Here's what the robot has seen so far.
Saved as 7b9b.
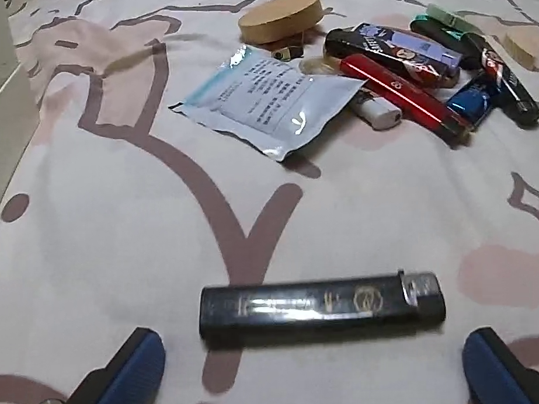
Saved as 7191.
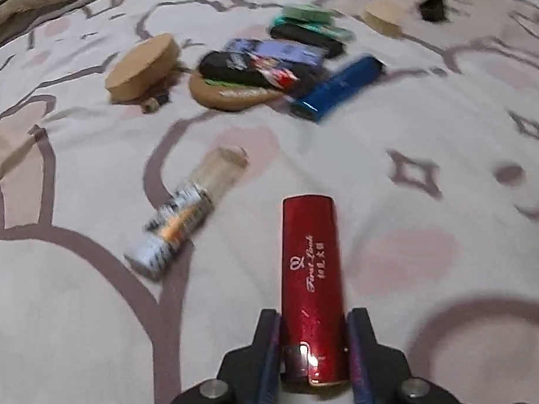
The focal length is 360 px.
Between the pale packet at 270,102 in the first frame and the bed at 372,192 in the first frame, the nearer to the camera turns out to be the bed.
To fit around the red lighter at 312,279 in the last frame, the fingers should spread 22 millimetres.
